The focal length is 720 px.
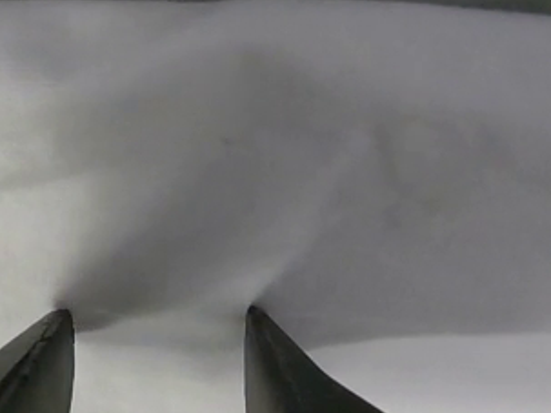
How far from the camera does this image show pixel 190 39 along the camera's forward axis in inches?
4.20

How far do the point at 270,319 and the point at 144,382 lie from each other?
3.9cm

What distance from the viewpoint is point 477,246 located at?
129 millimetres

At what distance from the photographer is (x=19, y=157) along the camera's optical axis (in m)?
0.12

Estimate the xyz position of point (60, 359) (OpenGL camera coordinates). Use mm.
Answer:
(-40, -28, -128)

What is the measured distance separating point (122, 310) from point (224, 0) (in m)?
0.07

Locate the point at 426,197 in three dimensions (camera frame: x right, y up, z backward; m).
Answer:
(0.025, 0.001, -0.123)

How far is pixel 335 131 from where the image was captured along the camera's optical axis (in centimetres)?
11.5

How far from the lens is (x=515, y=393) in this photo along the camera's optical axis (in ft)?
0.50

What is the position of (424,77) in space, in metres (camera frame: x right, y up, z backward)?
(0.021, 0.019, -0.109)

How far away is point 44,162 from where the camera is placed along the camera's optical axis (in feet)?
0.39

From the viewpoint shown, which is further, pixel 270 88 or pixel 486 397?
pixel 486 397

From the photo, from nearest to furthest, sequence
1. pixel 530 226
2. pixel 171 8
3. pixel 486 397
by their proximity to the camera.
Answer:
pixel 171 8
pixel 530 226
pixel 486 397

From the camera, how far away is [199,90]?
0.11 metres

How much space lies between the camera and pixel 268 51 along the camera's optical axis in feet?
0.35

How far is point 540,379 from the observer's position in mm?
149

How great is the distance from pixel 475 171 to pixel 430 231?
0.045 ft

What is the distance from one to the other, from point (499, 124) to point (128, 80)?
0.186ft

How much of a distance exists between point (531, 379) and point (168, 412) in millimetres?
78

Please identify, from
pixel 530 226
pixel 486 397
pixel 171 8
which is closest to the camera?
pixel 171 8

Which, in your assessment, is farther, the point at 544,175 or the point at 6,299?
the point at 6,299

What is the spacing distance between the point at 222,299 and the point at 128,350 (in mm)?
27
